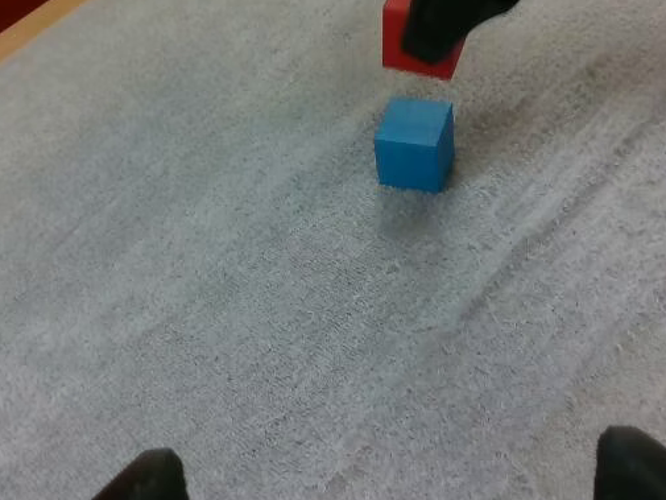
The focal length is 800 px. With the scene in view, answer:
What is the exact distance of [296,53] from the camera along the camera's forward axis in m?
0.60

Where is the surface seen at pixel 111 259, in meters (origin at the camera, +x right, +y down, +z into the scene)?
(-0.137, 0.006, 0.503)

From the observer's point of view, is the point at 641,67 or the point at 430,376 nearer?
the point at 430,376

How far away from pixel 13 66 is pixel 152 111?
146mm

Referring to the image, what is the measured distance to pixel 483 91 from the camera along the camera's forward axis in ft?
1.78

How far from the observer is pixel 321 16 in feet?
2.05

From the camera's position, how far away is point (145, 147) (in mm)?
564

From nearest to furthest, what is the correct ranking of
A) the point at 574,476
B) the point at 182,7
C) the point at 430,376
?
the point at 574,476, the point at 430,376, the point at 182,7

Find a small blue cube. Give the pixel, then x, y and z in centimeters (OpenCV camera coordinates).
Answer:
(413,145), at (4.7, -6.1, 46.7)

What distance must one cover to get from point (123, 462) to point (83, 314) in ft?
0.34

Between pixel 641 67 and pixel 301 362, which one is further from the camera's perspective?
pixel 641 67

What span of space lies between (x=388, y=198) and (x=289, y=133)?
94mm

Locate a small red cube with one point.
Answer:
[400, 16]

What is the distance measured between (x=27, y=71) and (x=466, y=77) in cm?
34.4

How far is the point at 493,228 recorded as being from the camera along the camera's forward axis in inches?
18.45

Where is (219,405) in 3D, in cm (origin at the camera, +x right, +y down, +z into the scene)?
(-6.0, 8.2, 42.5)

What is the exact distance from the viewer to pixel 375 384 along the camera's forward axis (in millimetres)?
418

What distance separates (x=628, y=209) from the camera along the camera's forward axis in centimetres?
46.2

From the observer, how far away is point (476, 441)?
389 mm
